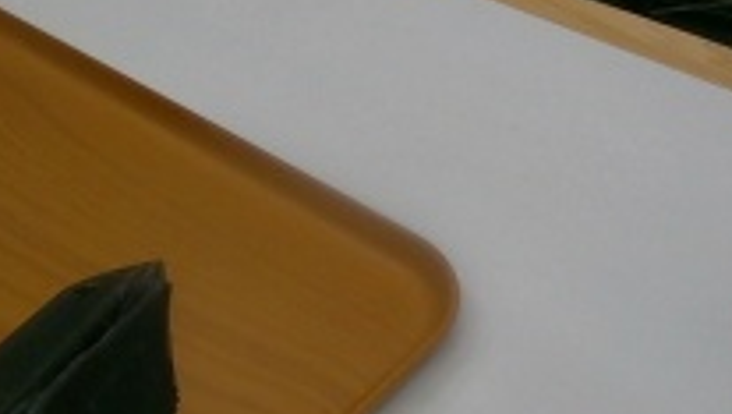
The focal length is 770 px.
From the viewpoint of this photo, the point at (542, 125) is 37 cm away.
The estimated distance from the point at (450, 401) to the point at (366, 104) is 18 cm.
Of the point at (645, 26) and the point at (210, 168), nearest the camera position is the point at (210, 168).
